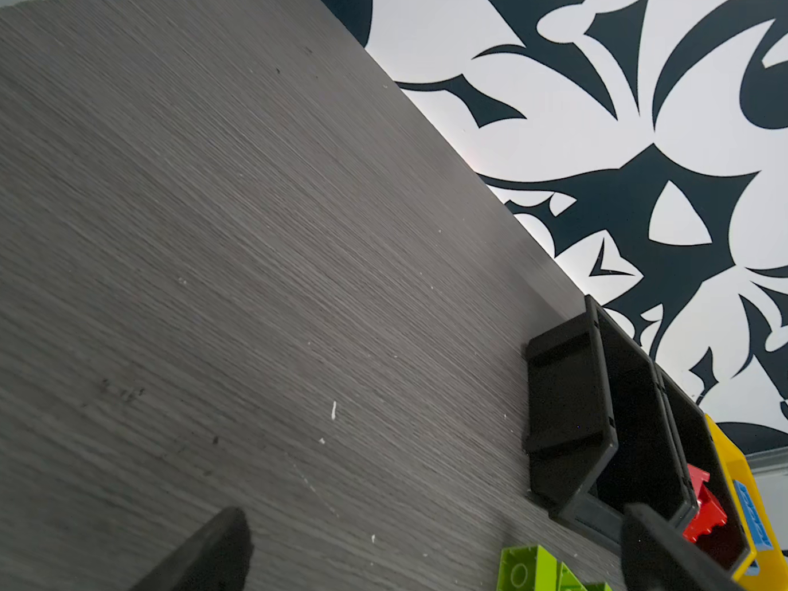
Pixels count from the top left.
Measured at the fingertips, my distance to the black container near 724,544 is forty-two centimetres.
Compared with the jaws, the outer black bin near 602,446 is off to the right.
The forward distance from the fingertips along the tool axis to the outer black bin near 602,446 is fourteen centimetres.
